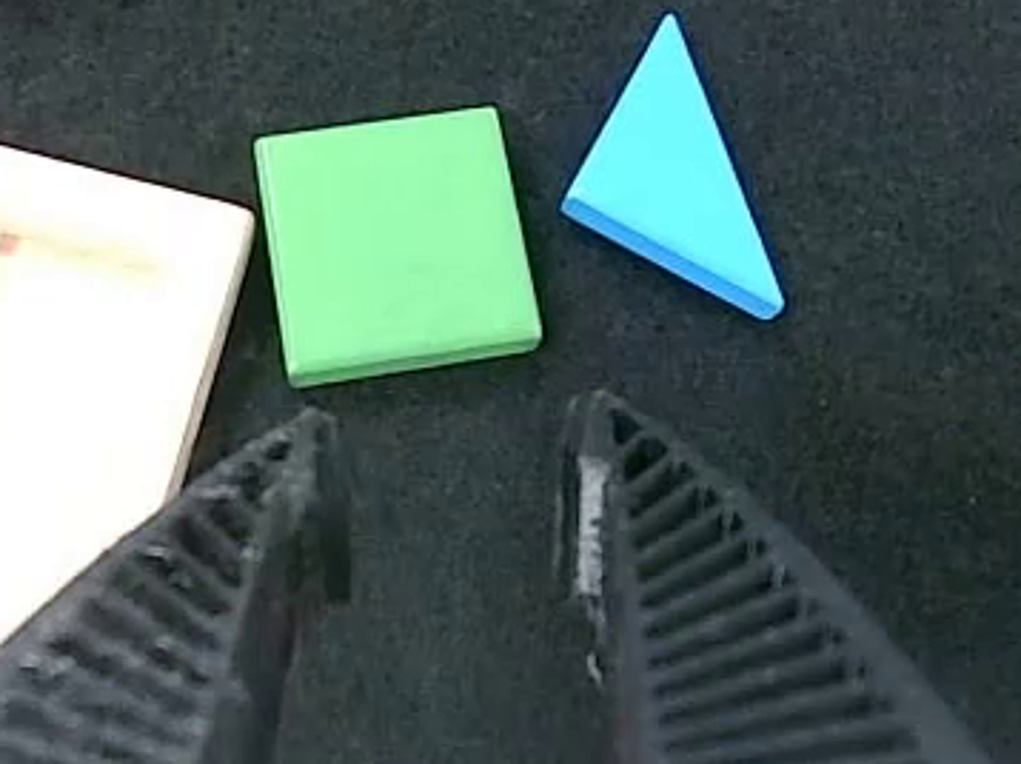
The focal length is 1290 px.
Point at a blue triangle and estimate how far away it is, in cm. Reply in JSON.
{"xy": [657, 189], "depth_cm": 18.5}
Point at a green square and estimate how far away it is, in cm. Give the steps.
Pixel: (397, 257)
Endpoints: (273, 263), (521, 225)
Size in the image = √((521 − 273)² + (263 − 225)²) = 251 px
Physical size ≈ 3.5 cm
Depth = focal length × physical size ÷ size in the image = 1290 × 3.5 ÷ 251 = 18.0 cm
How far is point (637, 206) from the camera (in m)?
0.184
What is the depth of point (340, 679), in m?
0.170
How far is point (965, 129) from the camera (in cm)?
20.0
